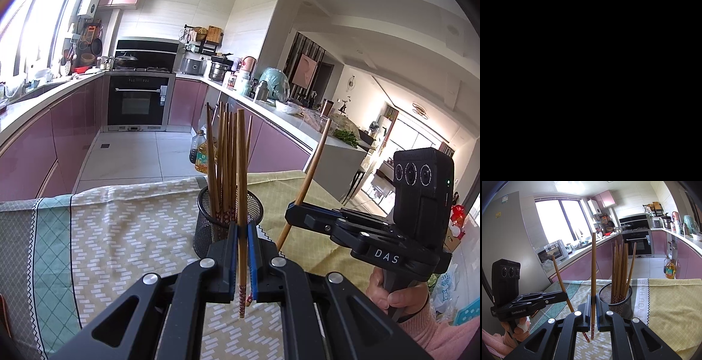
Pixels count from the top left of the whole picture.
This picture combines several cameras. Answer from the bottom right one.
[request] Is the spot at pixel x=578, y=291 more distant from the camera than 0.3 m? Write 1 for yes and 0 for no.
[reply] 1
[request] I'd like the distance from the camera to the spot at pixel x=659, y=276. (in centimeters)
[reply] 121.6
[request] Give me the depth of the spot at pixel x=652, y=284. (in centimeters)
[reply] 27.3
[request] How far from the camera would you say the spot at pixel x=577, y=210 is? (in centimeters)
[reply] 176.0
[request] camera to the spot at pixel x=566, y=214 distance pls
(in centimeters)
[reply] 149.2
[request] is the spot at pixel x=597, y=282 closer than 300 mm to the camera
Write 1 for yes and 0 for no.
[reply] 0
